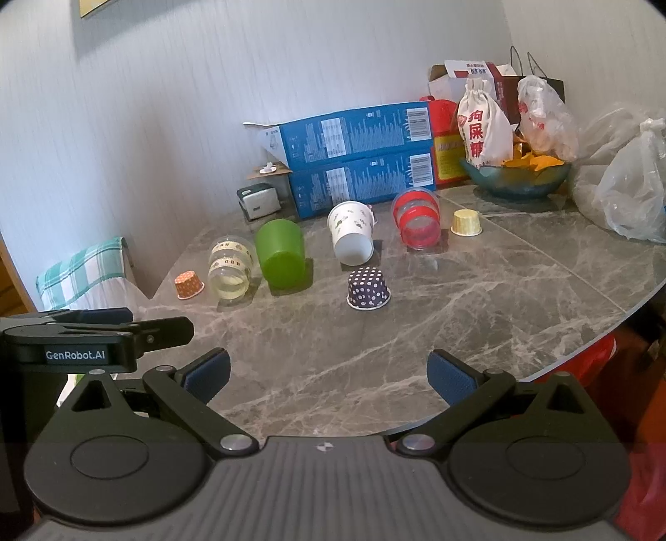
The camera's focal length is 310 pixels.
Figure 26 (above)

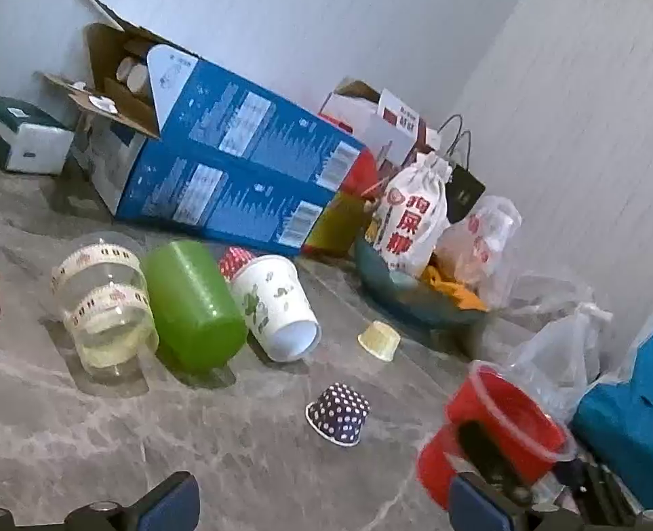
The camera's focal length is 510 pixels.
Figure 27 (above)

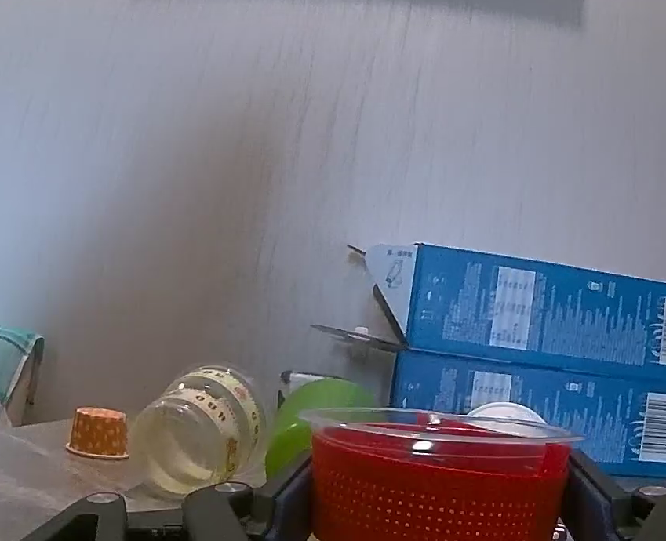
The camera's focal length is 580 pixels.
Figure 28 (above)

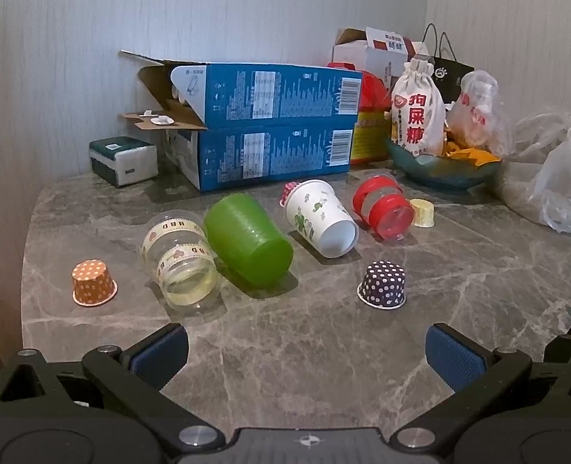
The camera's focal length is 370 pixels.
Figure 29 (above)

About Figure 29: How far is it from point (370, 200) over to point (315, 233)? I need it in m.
Going straight from point (370, 200) to point (315, 233) covers 0.103 meters.
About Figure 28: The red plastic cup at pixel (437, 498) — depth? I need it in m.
The red plastic cup at pixel (437, 498) appears at a camera distance of 0.100 meters.
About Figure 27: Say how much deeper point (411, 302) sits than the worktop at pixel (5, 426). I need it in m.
The depth of point (411, 302) minus the depth of the worktop at pixel (5, 426) comes out to 0.489 meters.
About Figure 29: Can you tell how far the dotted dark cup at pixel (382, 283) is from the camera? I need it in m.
The camera is separated from the dotted dark cup at pixel (382, 283) by 0.325 meters.
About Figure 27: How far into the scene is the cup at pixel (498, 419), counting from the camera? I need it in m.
The camera is separated from the cup at pixel (498, 419) by 0.224 meters.
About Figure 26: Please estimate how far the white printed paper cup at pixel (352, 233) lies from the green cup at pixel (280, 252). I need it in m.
The segment joining the white printed paper cup at pixel (352, 233) and the green cup at pixel (280, 252) has a length of 0.092 meters.
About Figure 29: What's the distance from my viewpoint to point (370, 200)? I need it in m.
From the lens, point (370, 200) is about 0.452 meters away.
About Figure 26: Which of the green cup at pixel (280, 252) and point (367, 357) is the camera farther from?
Measured from the camera, the farther of the green cup at pixel (280, 252) and point (367, 357) is the green cup at pixel (280, 252).
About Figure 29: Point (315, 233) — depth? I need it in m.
The picture puts point (315, 233) at a depth of 0.394 meters.
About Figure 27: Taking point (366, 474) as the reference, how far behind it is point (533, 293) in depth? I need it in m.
Along the optical axis, point (533, 293) is offset behind point (366, 474) by 0.461 meters.
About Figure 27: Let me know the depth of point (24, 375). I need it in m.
The distance from the camera to point (24, 375) comes out to 0.252 meters.
